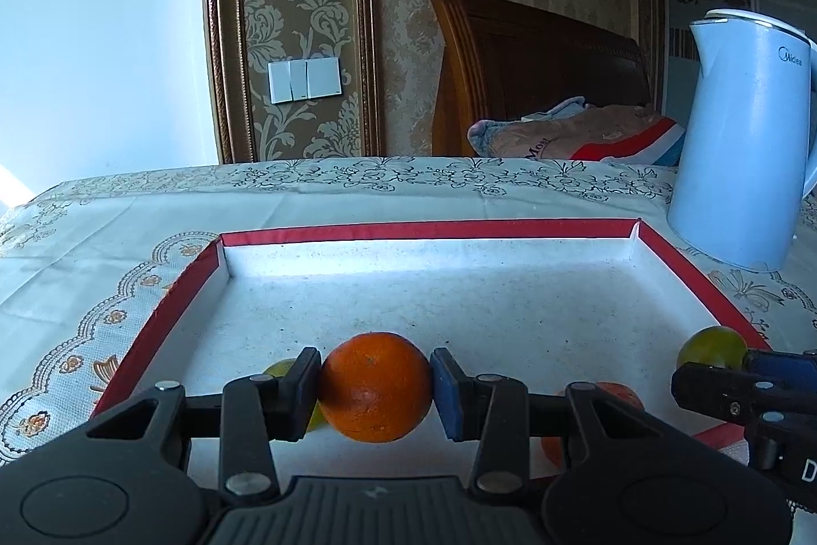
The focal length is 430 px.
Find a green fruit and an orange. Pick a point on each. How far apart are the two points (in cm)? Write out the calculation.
Green fruit: pixel (710, 345), depth ≈ 13.4 cm
Orange: pixel (375, 386), depth ≈ 13.3 cm
Offset across the image ≈ 13.8 cm
Depth offset = 13.4 − 13.3 = 0.1 cm
Distance = √(offset across the image² + depth offset²) = √(13.8² + 0.1²) = 13.8 cm
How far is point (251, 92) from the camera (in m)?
0.82
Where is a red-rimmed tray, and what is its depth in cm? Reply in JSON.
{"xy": [426, 230], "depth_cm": 29.0}
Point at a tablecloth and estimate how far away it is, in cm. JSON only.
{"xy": [66, 263], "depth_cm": 33.5}
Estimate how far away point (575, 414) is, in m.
0.08
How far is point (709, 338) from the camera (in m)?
0.14
